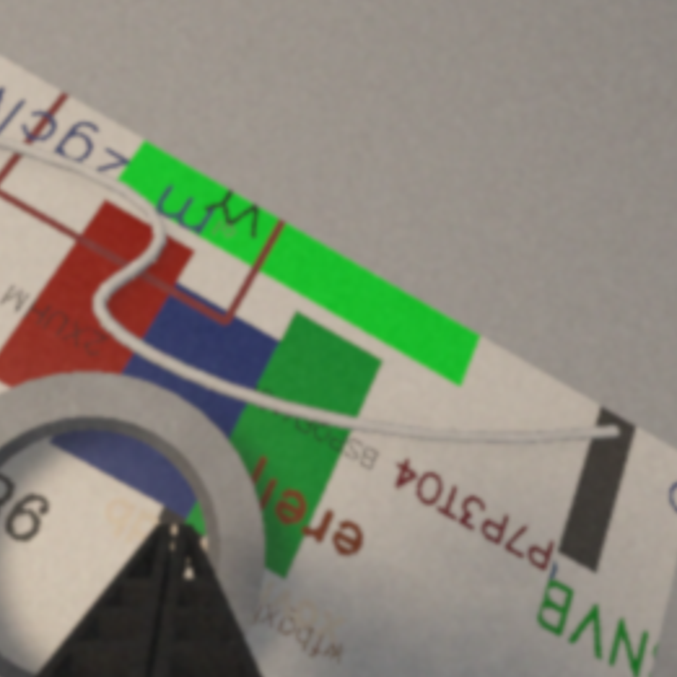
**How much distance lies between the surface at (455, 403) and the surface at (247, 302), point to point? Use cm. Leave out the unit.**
8.8

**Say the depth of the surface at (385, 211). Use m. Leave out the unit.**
0.266

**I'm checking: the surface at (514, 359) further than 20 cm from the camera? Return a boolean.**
True

